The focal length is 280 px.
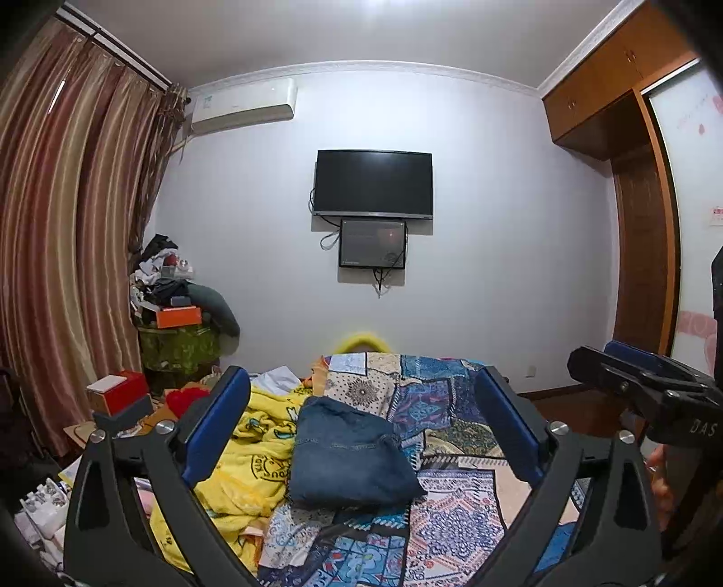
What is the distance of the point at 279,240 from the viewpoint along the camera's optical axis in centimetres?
172.5

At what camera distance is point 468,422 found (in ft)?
2.02

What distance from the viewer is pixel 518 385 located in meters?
1.78

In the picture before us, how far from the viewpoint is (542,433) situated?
0.233 feet

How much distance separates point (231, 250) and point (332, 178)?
2.734 ft

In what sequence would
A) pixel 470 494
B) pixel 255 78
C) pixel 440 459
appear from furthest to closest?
1. pixel 255 78
2. pixel 440 459
3. pixel 470 494

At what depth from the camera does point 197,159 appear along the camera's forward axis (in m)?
1.69

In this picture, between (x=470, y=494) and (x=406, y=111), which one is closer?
(x=470, y=494)

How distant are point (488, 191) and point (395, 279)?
893mm

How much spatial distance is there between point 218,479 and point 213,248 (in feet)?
5.49

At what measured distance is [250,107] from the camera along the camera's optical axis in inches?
59.62

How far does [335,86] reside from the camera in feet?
5.34

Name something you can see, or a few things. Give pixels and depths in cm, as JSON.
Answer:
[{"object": "crumpled yellow printed fleece", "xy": [252, 470], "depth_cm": 46.2}, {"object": "white wall", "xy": [497, 271], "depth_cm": 170.5}, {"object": "orange box", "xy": [178, 316], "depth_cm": 128.8}]

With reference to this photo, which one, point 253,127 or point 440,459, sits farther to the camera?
point 253,127

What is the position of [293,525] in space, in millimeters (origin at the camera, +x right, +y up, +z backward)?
(-123, -425, -359)

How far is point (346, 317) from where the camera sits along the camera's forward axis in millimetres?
1759

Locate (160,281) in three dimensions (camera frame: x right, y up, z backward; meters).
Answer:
(-1.242, 0.059, -1.384)

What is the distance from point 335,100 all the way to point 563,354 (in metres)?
2.60
